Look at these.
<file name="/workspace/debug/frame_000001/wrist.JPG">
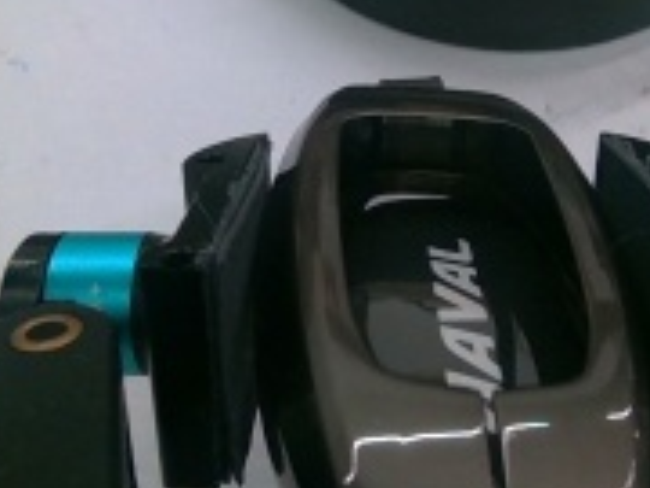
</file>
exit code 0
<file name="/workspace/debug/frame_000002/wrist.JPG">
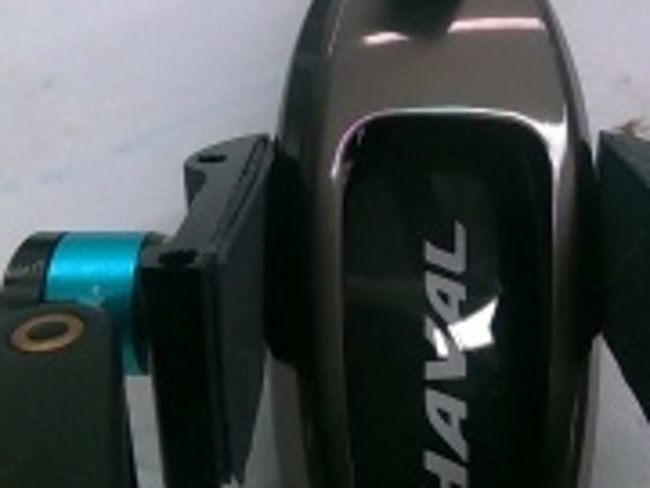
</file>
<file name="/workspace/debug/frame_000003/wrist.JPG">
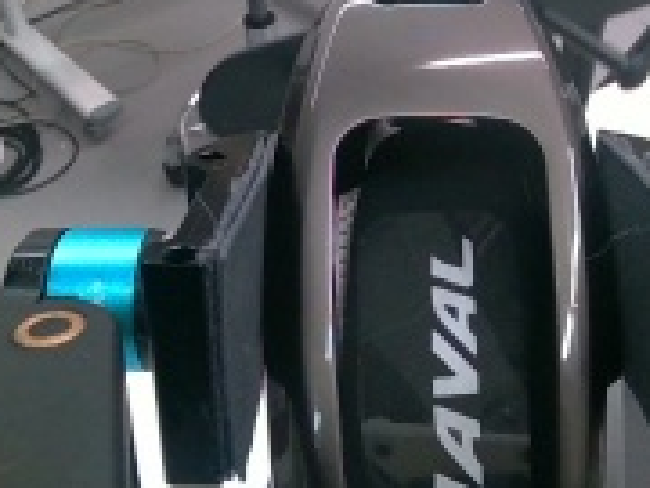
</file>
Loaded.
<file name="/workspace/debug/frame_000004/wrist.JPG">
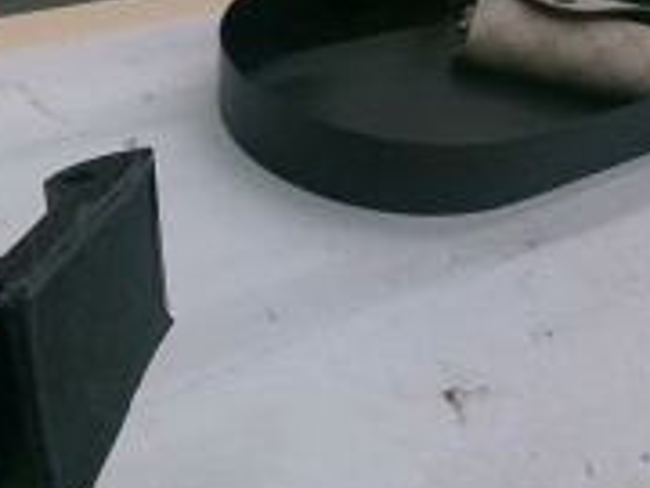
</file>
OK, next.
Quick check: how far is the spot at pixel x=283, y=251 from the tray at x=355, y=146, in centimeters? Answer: That's roughly 4.3 cm.
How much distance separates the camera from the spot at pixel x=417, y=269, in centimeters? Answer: The spot at pixel x=417, y=269 sits about 25.6 cm away.
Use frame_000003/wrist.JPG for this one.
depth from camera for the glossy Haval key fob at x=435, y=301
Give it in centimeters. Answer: Maybe 9.4 cm.
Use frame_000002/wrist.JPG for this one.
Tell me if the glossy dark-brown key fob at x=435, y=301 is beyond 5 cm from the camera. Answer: yes
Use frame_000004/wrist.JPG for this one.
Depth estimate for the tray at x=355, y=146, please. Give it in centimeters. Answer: 26.3 cm or so.
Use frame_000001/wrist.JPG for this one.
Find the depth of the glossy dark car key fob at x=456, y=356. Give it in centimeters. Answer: I'd say 9.0 cm.
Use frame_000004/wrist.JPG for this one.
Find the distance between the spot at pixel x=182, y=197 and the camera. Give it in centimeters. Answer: About 27.6 cm from the camera.
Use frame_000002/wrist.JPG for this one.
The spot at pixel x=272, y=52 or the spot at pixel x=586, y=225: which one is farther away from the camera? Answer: The spot at pixel x=272, y=52 is the more distant one.
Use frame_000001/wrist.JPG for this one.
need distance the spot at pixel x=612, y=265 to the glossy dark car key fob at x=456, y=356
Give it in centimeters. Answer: Straight line: 2.1 cm.
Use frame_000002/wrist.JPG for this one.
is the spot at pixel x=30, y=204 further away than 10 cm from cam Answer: yes
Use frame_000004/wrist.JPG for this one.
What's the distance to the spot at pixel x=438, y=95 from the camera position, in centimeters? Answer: 34.5 cm, roughly.
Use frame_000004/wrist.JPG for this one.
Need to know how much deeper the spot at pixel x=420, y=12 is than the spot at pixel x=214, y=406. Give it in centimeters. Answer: Estimated 19.2 cm.
